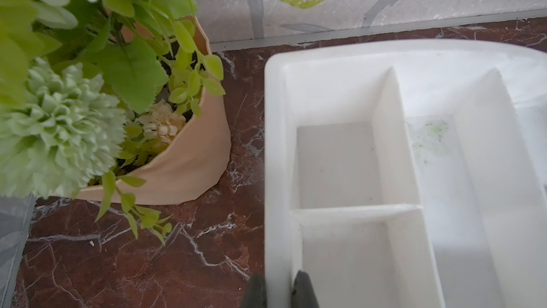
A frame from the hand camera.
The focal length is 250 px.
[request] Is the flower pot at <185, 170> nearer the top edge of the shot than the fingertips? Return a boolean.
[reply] True.
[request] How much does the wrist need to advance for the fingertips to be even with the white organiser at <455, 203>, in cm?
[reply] 6.4 cm in the pointing direction.
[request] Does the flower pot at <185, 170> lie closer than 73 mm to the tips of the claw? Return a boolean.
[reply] false
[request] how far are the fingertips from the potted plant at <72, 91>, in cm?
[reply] I estimate 11.6 cm.
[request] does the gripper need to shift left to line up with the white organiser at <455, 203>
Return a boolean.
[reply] false
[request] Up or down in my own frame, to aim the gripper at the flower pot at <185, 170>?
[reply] Move down.
